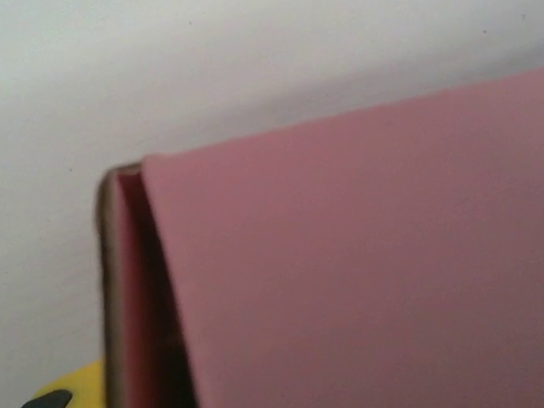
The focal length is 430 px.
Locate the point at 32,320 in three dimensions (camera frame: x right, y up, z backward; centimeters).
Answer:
(-7.4, -3.6, -12.9)

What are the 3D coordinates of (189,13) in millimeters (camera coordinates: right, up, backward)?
(-35, 80, -176)

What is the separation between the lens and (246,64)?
0.550 ft

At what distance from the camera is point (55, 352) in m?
0.127

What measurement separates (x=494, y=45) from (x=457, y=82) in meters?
0.025

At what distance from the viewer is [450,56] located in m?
0.173

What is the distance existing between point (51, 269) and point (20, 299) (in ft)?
0.042

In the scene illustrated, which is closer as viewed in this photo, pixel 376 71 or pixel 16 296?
pixel 16 296

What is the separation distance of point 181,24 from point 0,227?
10.4cm

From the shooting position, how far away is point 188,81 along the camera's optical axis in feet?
0.537

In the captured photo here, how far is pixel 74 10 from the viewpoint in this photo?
6.87 inches

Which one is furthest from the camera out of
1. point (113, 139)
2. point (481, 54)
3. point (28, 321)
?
point (481, 54)

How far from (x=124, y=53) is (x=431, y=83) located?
0.396 ft

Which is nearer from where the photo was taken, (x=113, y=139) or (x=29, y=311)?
(x=29, y=311)

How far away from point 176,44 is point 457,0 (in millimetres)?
119

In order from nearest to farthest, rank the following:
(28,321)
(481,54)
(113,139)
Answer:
(28,321), (113,139), (481,54)

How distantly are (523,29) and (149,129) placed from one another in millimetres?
154

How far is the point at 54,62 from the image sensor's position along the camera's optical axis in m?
0.165

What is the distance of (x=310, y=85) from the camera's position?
165 mm

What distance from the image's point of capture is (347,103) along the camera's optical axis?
16.3 centimetres

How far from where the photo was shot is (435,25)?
178 millimetres

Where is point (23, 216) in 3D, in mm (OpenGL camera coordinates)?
(-85, -4, -141)

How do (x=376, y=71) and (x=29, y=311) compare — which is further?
(x=376, y=71)
